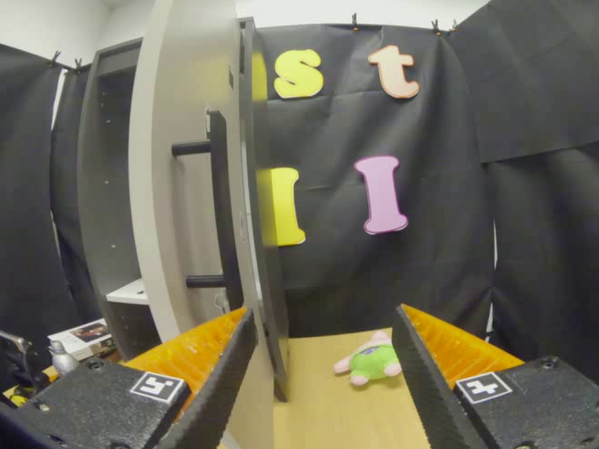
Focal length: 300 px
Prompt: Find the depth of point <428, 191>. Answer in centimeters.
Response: 97.6 cm

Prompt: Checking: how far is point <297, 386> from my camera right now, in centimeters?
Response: 70.2 cm

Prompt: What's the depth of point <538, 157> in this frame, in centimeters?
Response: 66.8 cm

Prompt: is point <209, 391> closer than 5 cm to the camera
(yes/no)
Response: no

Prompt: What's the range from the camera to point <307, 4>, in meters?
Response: 0.971 m

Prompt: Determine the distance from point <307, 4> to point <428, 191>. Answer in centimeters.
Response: 108.8 cm

